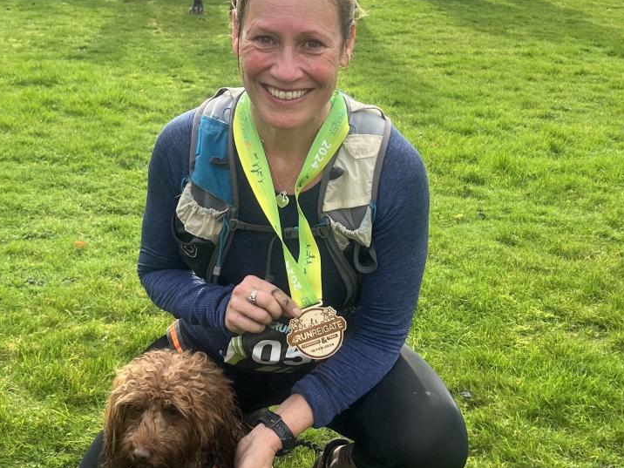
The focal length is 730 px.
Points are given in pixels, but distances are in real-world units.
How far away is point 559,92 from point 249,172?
8.17 m

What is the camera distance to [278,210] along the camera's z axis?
2.41 m

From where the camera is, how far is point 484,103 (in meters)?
8.96

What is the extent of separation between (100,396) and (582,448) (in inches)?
93.6

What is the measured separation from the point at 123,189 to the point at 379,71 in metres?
5.36

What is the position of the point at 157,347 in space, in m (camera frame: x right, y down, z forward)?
(-0.59, 0.43, 2.77)

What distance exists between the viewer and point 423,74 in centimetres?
1038

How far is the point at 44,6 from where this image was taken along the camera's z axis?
14.1 m

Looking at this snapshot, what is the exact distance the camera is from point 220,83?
9441 millimetres

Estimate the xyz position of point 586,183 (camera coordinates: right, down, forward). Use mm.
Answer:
(2453, -454, 6628)

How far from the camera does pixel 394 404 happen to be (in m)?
2.57

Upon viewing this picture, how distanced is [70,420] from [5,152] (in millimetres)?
4059

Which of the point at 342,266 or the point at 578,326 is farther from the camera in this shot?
the point at 578,326

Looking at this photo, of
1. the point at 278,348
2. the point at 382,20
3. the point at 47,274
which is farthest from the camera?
the point at 382,20

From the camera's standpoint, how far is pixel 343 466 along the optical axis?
291cm

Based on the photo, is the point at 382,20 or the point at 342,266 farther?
the point at 382,20

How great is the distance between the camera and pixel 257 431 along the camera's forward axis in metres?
2.35

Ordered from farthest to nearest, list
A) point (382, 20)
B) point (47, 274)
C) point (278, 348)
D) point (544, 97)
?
point (382, 20) → point (544, 97) → point (47, 274) → point (278, 348)

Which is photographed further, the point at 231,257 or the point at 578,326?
the point at 578,326

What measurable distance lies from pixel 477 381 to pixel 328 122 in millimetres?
2148

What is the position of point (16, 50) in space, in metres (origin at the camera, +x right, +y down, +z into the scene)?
(-4.35, -2.70, 10.61)

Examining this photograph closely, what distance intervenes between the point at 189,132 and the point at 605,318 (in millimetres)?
3183

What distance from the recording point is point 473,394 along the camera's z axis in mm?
3909
